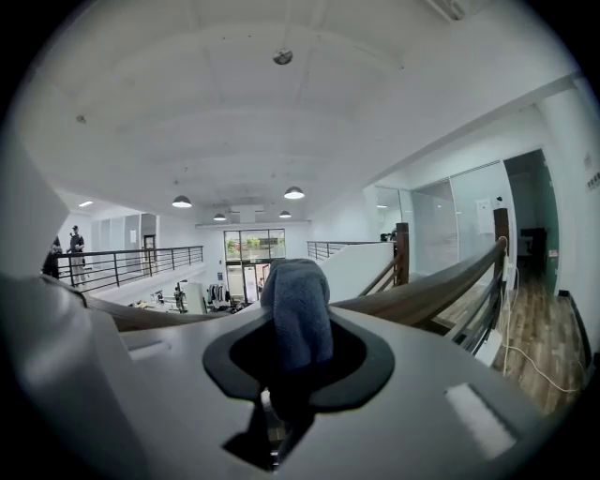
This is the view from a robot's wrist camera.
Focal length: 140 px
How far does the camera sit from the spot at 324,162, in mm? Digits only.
3914
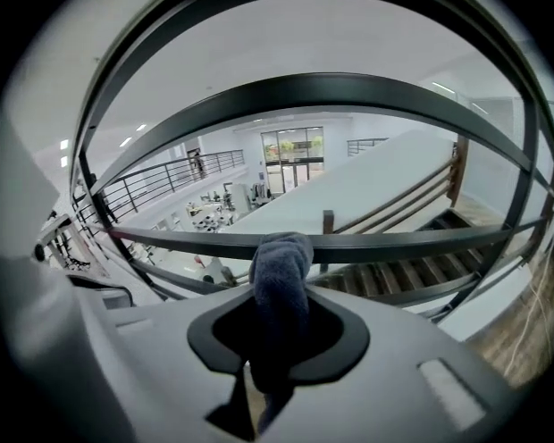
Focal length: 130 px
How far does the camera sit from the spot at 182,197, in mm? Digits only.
3385
